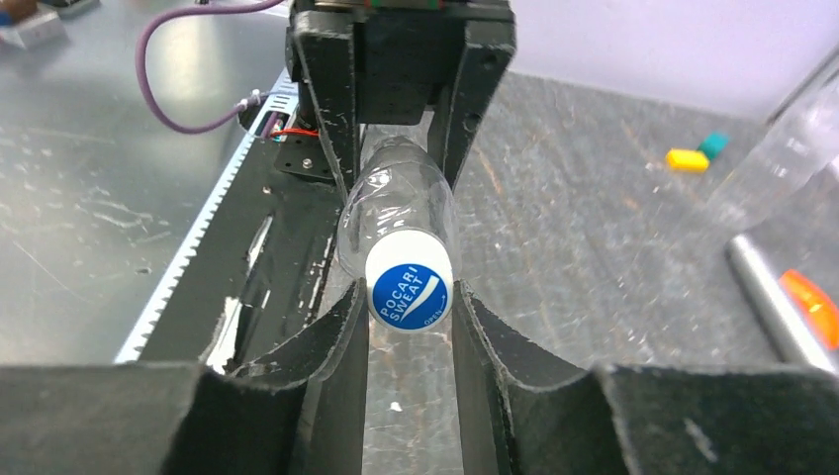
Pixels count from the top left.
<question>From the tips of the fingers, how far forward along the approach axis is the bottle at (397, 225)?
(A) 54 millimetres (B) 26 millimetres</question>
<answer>B</answer>
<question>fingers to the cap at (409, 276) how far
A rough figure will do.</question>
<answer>12 millimetres.</answer>
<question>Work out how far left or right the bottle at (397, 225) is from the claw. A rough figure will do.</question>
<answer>Left: 6 millimetres.</answer>
